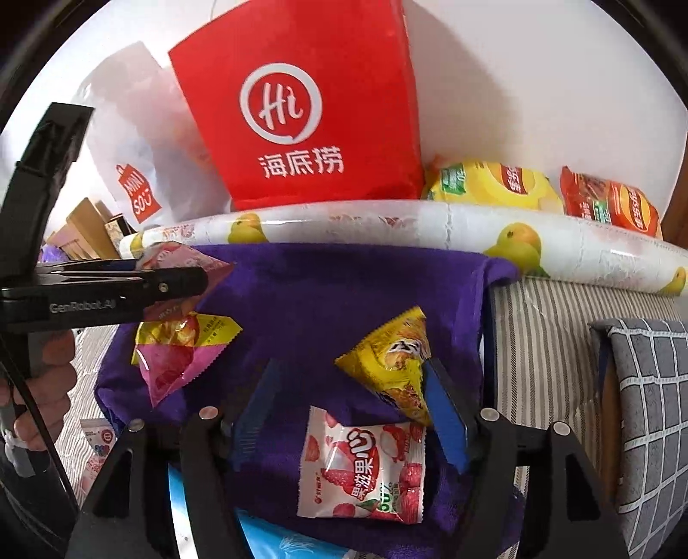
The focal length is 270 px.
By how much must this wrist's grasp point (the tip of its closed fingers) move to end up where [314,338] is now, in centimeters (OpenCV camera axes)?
(-2.9, 0.0, 7.8)

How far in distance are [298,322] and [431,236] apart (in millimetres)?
130

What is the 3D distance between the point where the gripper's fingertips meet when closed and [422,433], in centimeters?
6.6

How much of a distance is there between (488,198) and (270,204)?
0.778 ft

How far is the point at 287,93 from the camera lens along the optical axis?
177 millimetres

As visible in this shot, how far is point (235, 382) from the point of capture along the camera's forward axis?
191 mm

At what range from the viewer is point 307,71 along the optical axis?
157 mm

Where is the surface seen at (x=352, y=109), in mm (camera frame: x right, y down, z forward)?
(2, -151, 180)

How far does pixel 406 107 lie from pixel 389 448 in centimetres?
24.0

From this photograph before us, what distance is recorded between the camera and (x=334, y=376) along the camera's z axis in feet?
0.599

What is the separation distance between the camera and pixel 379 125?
0.188m

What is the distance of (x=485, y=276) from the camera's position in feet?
0.563

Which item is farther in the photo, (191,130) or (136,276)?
(191,130)

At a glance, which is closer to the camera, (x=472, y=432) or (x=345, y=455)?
(x=472, y=432)

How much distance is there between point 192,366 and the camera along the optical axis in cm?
18.1

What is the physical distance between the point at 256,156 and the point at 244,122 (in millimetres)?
41

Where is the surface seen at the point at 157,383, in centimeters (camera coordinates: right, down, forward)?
(-15.4, 7.3, 16.2)

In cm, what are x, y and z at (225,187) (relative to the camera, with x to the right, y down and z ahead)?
(-15.4, -13.1, 28.5)

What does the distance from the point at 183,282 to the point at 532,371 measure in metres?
0.249

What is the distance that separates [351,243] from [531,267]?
0.156 m

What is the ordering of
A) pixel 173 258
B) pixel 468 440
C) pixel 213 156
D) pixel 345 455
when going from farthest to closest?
pixel 213 156 > pixel 173 258 > pixel 345 455 > pixel 468 440

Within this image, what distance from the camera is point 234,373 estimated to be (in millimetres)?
197

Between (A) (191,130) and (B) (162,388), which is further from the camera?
(A) (191,130)

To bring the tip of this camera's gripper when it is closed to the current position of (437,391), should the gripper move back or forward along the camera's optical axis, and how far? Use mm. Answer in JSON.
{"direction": "back", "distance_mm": 45}

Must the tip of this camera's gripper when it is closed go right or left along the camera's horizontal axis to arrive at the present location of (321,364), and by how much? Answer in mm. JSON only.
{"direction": "left", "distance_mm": 22}

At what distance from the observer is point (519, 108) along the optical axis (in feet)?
0.679

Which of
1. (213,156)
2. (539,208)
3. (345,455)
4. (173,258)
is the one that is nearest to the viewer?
(345,455)
